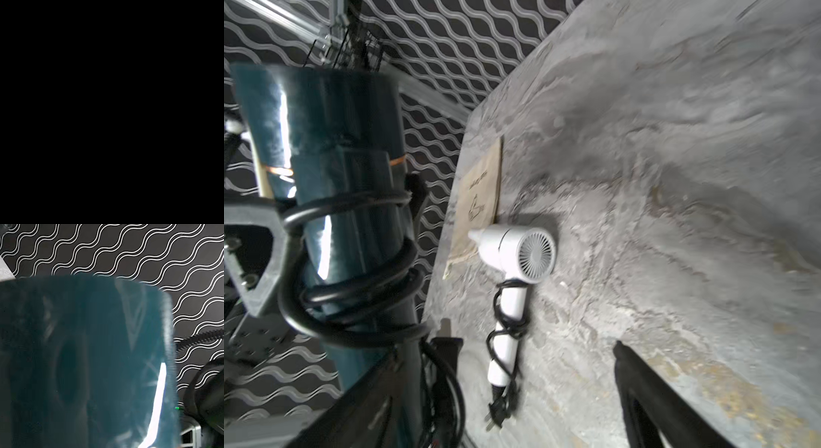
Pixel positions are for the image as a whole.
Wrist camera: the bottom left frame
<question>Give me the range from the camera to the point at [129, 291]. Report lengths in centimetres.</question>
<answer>6.1 cm.</answer>
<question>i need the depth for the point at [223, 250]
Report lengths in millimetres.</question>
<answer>583 mm.</answer>
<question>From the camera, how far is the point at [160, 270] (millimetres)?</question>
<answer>608 mm.</answer>
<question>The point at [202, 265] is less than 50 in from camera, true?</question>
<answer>Yes.</answer>
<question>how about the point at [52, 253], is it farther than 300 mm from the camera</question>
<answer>Yes.</answer>
